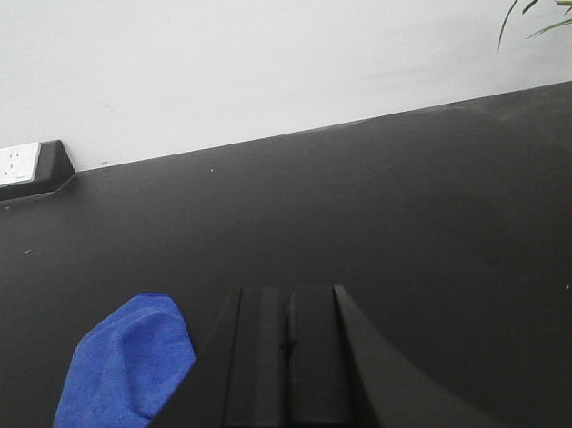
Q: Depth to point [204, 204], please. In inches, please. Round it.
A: The depth is 25 inches.
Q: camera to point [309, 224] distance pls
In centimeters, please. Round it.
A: Looks like 53 centimeters.
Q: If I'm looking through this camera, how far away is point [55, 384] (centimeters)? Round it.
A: 37 centimeters.
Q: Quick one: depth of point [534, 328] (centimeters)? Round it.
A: Roughly 33 centimeters.
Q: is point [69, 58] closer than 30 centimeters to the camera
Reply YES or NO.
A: NO.
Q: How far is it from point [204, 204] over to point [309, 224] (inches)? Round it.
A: I'd say 7 inches.
